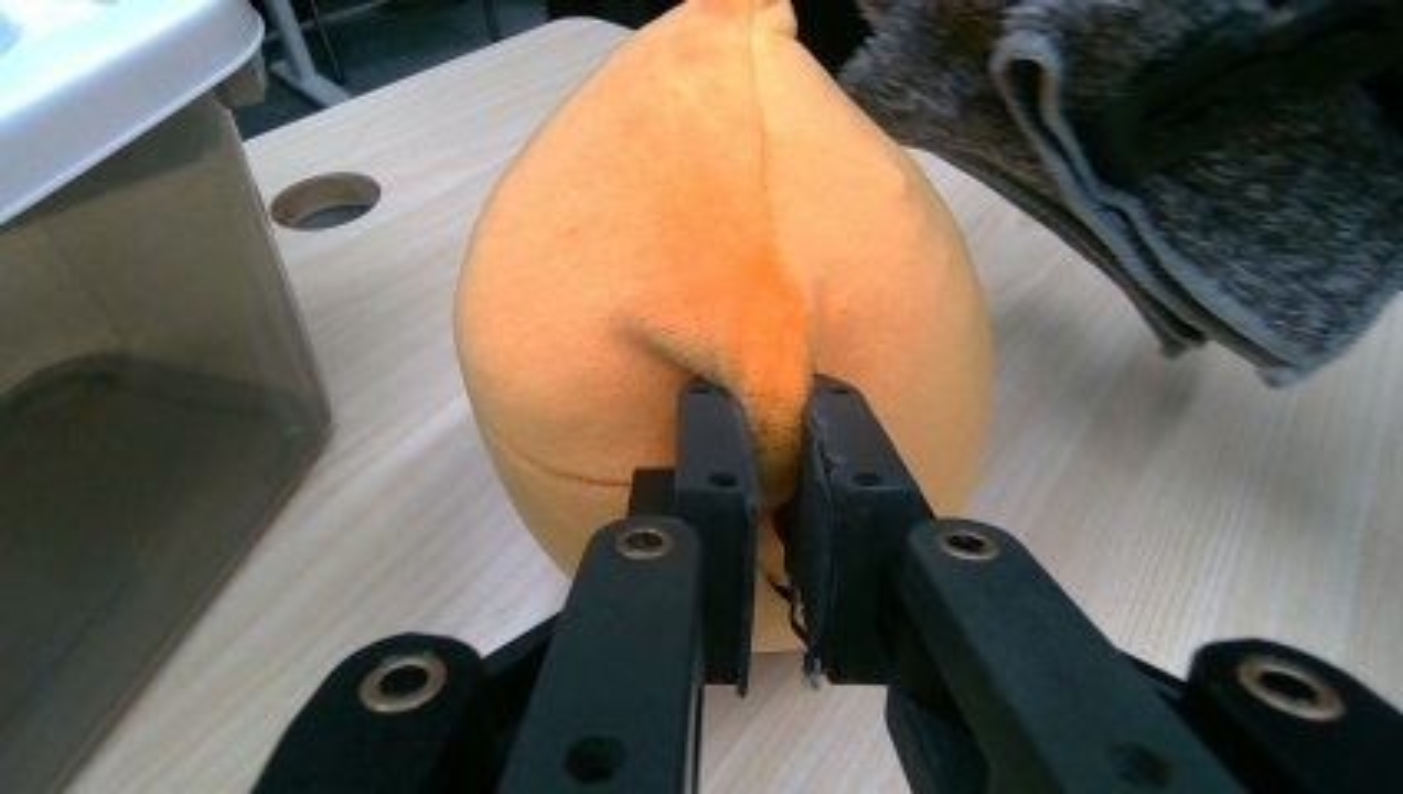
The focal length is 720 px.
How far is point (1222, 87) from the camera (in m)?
0.16
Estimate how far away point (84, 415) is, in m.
0.15
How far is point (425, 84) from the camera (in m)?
0.42
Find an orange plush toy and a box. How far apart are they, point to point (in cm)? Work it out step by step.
Orange plush toy: pixel (729, 249), depth ≈ 10.6 cm
Box: pixel (114, 282), depth ≈ 14.9 cm
Offset across the image ≈ 12.7 cm
Depth offset = 14.9 − 10.6 = 4.3 cm
Total distance = √(offset across the image² + depth offset²) = √(12.7² + 4.3²) = 13.4 cm
